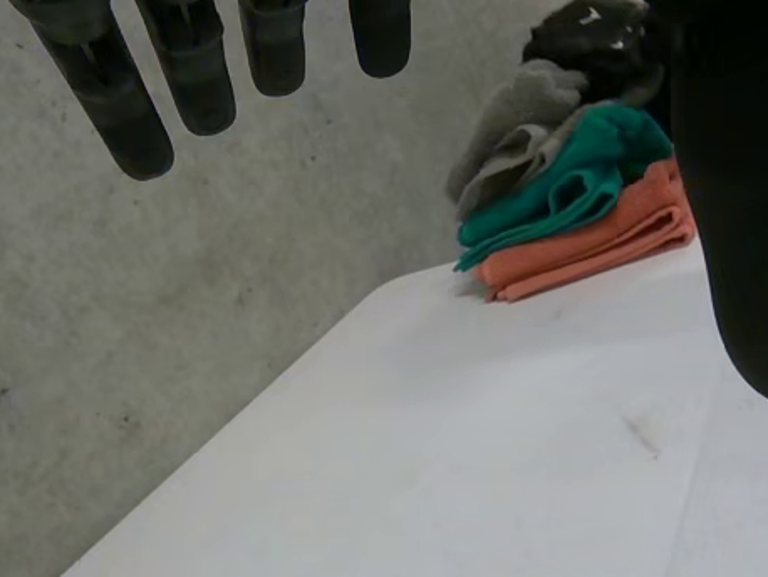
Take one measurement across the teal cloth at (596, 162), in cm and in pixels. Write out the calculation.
Physical span ≈ 18.0 cm
Opposite edges: (501, 248), (648, 115)
Span in pixels = sqrt((648 - 501)^2 + (248 - 115)^2) = 198 px
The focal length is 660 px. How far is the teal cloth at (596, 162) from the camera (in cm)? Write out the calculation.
Distance from the camera = focal length * physical span / span in pixels = 660 * 18.0 / 198 = 60.0 cm
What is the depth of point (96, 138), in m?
0.697
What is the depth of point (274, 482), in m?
0.558
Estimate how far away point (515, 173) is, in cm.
63.9
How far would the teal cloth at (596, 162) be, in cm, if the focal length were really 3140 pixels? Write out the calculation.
Distance from the camera = focal length * physical span / span in pixels = 3140 * 18.0 / 198 = 285.5 cm
